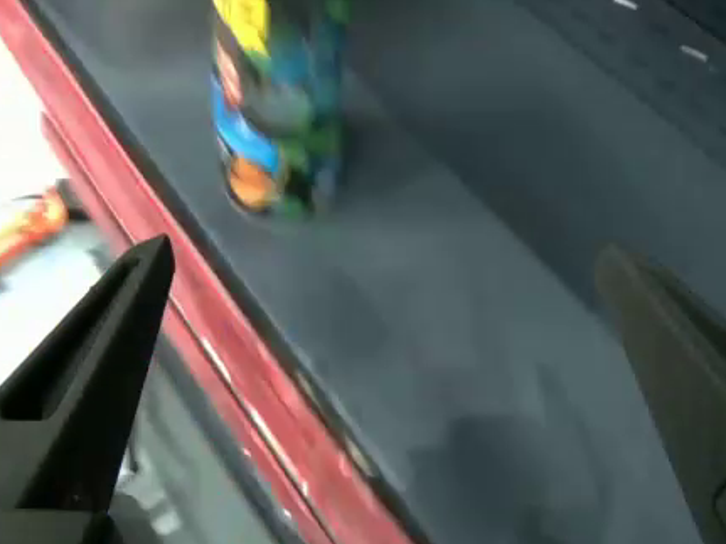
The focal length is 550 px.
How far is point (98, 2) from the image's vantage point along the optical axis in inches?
14.04

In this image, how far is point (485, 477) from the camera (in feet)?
0.815

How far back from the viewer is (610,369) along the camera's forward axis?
28.4cm

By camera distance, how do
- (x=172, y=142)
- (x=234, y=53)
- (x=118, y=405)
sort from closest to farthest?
(x=118, y=405) → (x=234, y=53) → (x=172, y=142)

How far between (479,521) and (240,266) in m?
0.163

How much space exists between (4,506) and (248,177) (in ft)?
0.699

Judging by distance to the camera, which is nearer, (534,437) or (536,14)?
(534,437)

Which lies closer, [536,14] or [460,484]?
[460,484]

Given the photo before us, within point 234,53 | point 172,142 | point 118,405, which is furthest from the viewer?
point 172,142

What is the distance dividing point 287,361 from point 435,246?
10.4cm

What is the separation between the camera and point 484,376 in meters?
0.272

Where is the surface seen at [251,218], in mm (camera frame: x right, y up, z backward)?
(-60, 29, -295)

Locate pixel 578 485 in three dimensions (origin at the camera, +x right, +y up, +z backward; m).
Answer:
(0.098, -0.098, -0.253)

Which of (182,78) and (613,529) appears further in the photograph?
(182,78)

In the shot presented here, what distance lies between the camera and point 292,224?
297 mm

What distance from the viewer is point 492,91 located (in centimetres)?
36.6

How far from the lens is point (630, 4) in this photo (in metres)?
0.364

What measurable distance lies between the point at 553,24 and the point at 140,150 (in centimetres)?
29.6

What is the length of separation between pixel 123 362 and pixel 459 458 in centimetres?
18.9

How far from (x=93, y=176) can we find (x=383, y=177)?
176mm

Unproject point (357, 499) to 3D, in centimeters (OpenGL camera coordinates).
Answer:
(-0.3, -10.0, -24.2)

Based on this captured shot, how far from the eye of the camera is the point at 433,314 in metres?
0.284

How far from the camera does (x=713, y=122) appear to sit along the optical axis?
0.363 m
